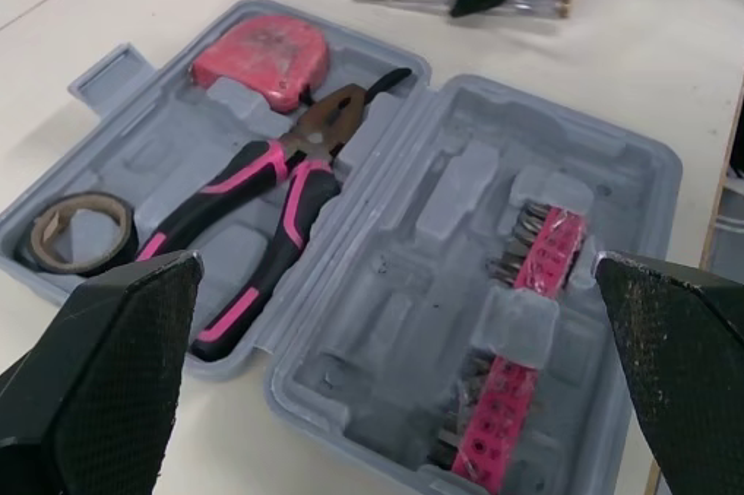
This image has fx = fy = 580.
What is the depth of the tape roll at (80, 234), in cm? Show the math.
Physical span ~ 4.3 cm
Edges: (28, 234), (136, 234)
Apparent span = 136 - 28 = 108 px
Distance = focal length * physical span / apparent span = 580 * 4.3 / 108 = 23.1 cm
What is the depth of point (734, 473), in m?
0.07
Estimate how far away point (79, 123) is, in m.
0.29
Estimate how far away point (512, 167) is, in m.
0.28
